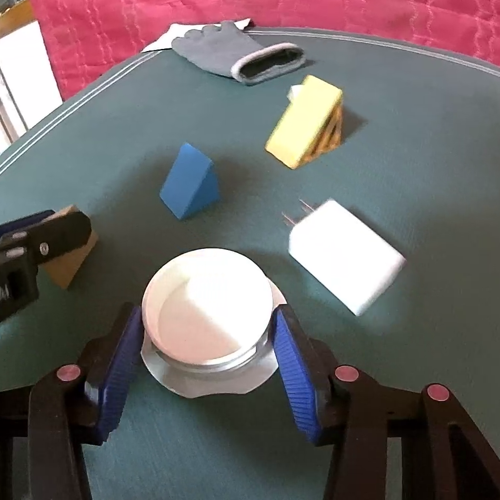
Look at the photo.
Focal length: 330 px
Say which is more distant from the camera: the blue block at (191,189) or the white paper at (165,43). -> The white paper
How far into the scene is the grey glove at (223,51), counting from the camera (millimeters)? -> Approximately 321 millimeters
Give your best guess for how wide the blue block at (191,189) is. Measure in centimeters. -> Approximately 3.3 centimeters
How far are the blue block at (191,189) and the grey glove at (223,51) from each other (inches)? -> Approximately 8.9 inches
